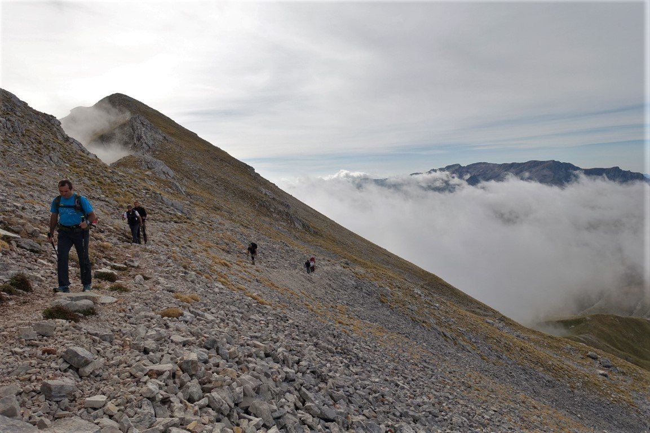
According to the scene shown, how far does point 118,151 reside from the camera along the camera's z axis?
7525 cm

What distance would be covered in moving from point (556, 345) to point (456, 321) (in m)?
37.3

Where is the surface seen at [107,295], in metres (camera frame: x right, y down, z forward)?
(-7.97, 2.89, 12.27)

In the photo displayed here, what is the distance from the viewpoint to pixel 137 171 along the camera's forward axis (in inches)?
2115

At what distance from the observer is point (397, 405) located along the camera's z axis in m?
14.7

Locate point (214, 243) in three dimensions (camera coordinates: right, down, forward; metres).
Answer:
(-11.32, 2.74, 34.25)

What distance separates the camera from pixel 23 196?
19609 mm

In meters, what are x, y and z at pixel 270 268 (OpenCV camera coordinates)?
(-5.98, 5.70, 36.56)

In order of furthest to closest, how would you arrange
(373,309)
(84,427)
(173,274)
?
(373,309) > (173,274) > (84,427)

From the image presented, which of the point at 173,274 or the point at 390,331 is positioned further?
the point at 390,331

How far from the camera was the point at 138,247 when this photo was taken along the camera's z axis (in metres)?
20.3

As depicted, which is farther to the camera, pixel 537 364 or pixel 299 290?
pixel 537 364

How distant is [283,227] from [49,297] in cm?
6380

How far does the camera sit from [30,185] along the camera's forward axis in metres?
23.0

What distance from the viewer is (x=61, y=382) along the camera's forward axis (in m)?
7.01

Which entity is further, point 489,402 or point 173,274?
point 489,402

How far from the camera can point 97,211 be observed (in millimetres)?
24609

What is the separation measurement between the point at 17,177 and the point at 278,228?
160 ft

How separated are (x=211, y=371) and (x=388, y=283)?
45334 mm

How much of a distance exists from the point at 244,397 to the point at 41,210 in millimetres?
16869

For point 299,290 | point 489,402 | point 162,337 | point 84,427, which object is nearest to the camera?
point 84,427

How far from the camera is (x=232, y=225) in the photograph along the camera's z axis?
47.4m

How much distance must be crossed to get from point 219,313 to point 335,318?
13820 mm
